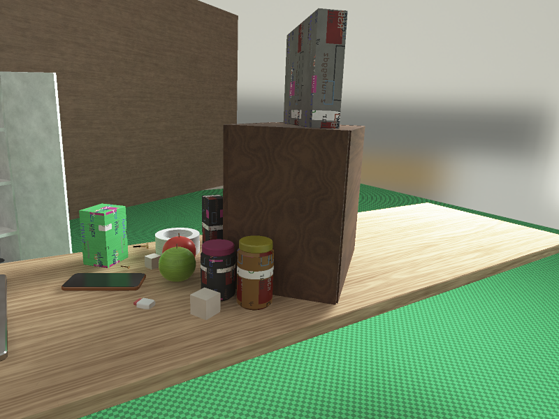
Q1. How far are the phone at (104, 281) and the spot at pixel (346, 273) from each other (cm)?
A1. 52.7cm

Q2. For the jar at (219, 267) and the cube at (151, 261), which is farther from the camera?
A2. The cube

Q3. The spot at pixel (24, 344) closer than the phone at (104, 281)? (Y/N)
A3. Y

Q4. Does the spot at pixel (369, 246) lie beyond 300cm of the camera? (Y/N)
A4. N

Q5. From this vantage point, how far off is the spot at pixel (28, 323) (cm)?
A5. 67.0cm

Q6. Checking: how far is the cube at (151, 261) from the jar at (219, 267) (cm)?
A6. 23.7cm

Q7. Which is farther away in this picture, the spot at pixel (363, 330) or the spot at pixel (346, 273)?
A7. The spot at pixel (363, 330)

